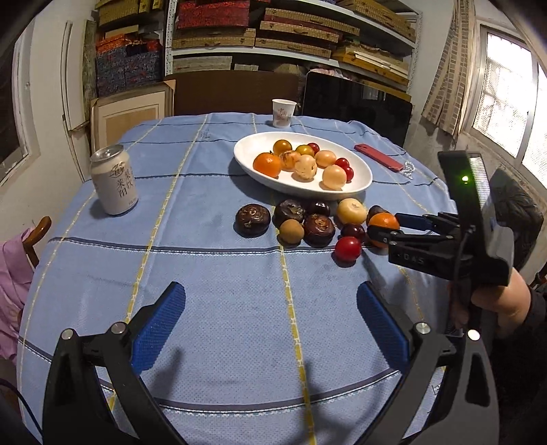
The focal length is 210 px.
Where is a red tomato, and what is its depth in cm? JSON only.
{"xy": [348, 246], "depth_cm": 22.5}
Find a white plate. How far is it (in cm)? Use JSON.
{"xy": [251, 145], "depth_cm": 39.7}
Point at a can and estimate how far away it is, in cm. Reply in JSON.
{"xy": [112, 178], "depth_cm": 21.3}
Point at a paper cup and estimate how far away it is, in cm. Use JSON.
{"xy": [283, 109], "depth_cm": 53.6}
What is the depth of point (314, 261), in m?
0.23
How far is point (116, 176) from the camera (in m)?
0.21
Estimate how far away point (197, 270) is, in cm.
20.7
